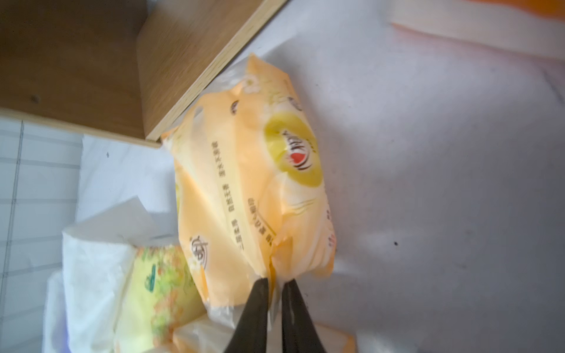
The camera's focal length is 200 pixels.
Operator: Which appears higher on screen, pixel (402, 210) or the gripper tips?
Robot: pixel (402, 210)
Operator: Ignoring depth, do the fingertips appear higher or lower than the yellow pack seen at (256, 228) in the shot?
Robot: lower
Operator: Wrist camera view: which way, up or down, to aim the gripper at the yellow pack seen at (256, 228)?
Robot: up
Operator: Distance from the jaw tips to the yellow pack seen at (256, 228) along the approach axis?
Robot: 0.007 m
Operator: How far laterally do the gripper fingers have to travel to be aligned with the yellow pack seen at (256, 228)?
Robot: left: 0.010 m
